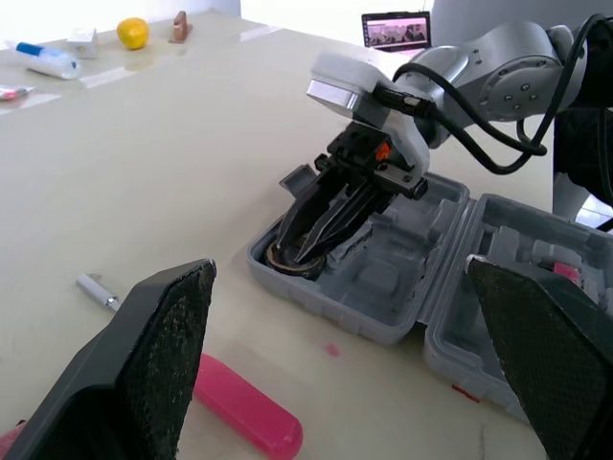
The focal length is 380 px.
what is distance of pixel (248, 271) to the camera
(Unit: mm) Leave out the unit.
256

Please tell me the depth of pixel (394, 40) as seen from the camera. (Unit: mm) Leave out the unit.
1031

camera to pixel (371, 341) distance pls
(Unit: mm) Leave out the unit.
223

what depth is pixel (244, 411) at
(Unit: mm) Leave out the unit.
176

